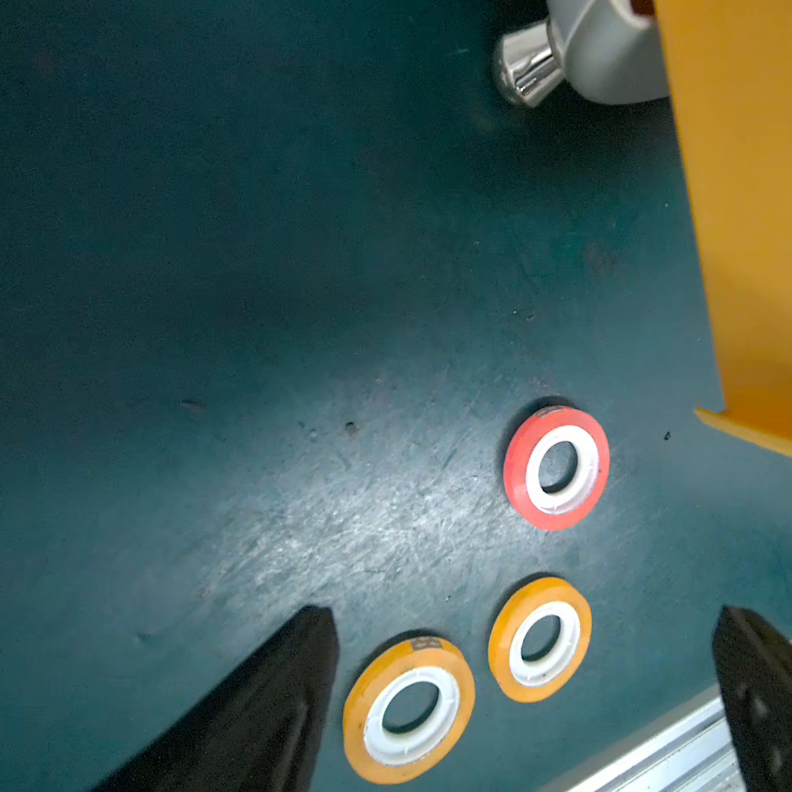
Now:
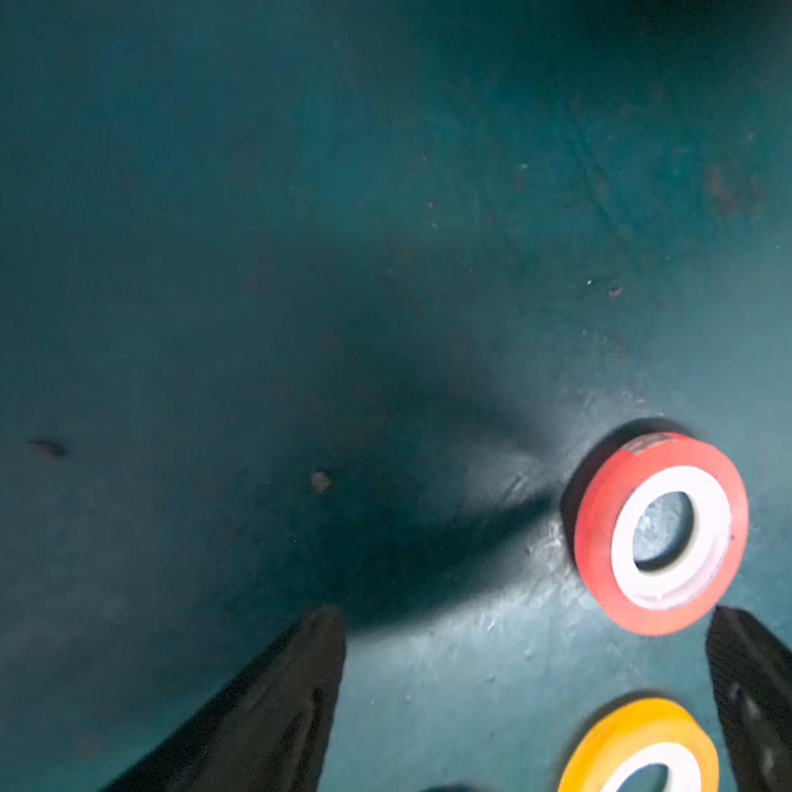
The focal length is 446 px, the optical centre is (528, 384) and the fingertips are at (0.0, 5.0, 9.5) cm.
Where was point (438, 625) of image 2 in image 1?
[418, 523]
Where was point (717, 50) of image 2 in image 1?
[593, 175]
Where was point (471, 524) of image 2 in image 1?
[440, 459]
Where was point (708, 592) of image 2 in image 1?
[584, 504]
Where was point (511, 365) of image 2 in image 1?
[467, 361]
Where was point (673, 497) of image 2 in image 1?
[564, 446]
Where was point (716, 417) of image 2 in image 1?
[592, 397]
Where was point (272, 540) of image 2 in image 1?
[320, 464]
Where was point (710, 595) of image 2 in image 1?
[586, 506]
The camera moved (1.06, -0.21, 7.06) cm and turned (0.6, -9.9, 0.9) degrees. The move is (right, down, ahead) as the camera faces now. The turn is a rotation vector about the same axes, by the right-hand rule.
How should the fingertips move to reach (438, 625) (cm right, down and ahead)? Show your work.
In image 1: (418, 523)
Lens distortion: small
Corrected for the turn = (418, 523) rotated by (-0.6, 9.9, -0.9) degrees = (499, 525)
Parallax in y = 525 - 625 = -100 px
Pixels from centre = 525 - 384 = 141 px
Depth = (focal length * move down - pixels from centre * move ahead) / parallax = (446 * (-0.21) - 141 * 7.06) / (-100) = (-93.66 - 995.46) / (-100) = -1089.12 / (-100) = 10.9 cm
Right of the camera: about -2.2 cm
Down from the camera: about 5.5 cm
Offset = (right, down, depth) - fingertips = (-2.2, 5.5, 10.9) - (0.0, 5.0, 9.5) = (-2.2, 0.5, 1.4) cm
Is that point where the fingertips would close? maybe
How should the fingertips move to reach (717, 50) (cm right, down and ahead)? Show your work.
In image 1: (593, 175)
Lens distortion: small
Corrected for the turn = (593, 175) rotated by (-0.6, 9.9, -0.9) degrees = (671, 171)
Parallax in y = 171 - 50 = 121 px
Pixels from centre = 171 - 384 = -213 px
Depth = (focal length * move down - pixels from centre * move ahead) / parallax = (446 * (-0.21) - (-213) * 7.06) / 121 = (-93.66 - (-1503.78)) / 121 = 1410.12 / 121 = 11.7 cm
Right of the camera: about 5.0 cm
Down from the camera: about -8.2 cm
Offset = (right, down, depth) - fingertips = (5.0, -8.2, 11.7) - (0.0, 5.0, 9.5) = (5.0, -13.2, 2.2) cm
Is that point where the fingertips would close? no
